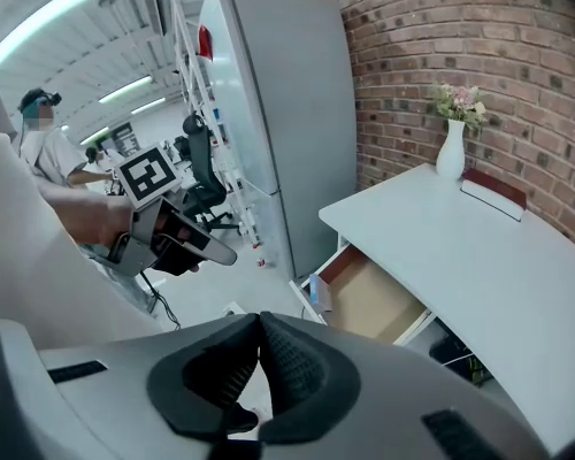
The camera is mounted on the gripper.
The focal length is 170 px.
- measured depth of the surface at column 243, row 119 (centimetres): 66.9
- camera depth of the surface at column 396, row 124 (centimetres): 73.0
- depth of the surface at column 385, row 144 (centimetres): 83.6
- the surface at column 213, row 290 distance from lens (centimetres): 129.7
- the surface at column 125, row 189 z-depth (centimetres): 14.5
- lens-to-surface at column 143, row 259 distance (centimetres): 17.3
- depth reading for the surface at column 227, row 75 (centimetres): 56.8
